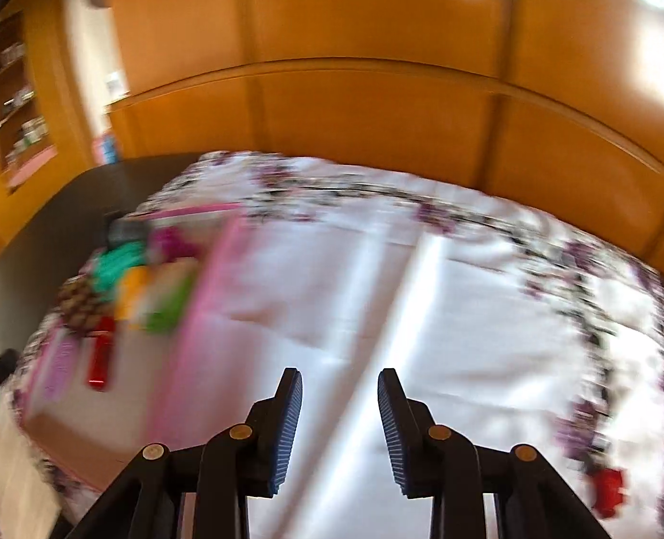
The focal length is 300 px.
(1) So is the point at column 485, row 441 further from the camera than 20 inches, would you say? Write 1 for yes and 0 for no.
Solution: 0
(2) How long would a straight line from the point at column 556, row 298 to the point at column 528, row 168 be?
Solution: My estimate is 8.8 inches.
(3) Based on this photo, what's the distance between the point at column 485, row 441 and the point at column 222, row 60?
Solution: That's roughly 24.5 inches.
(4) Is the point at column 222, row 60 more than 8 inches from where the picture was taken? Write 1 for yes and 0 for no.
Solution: 1
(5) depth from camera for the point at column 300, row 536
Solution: Maybe 4.8 inches.
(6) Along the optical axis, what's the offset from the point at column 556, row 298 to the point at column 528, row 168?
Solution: Depth difference is 4.4 inches.
